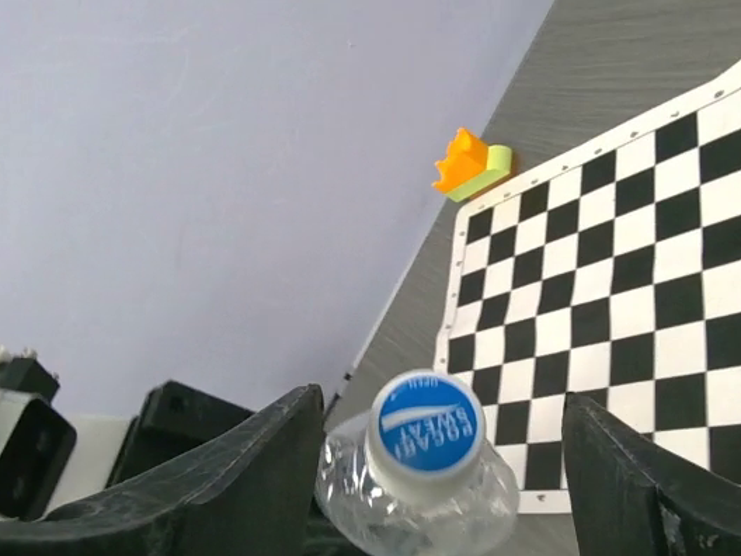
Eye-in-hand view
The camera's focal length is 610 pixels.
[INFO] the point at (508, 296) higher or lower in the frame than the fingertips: Higher.
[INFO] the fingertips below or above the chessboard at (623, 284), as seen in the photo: Below.
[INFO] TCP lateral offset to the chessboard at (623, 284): 13.5cm right.
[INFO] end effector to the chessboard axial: 24.7cm.
